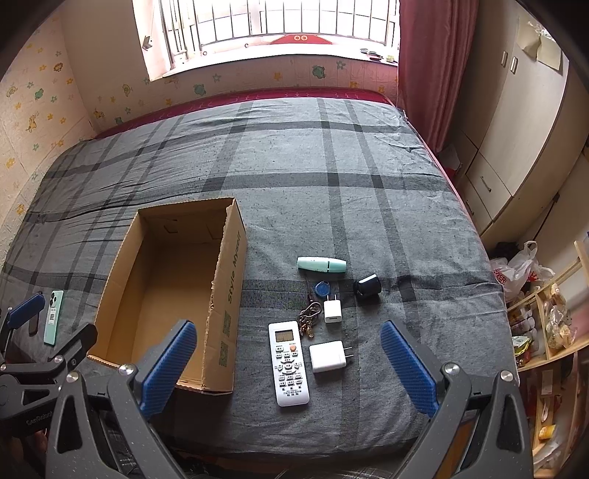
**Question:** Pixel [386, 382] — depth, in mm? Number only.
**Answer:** 289

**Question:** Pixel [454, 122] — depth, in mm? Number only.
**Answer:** 940

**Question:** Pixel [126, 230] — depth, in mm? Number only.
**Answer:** 493

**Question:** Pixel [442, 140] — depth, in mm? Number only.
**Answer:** 976

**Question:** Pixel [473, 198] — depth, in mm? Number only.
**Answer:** 948

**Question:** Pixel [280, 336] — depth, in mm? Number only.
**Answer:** 336

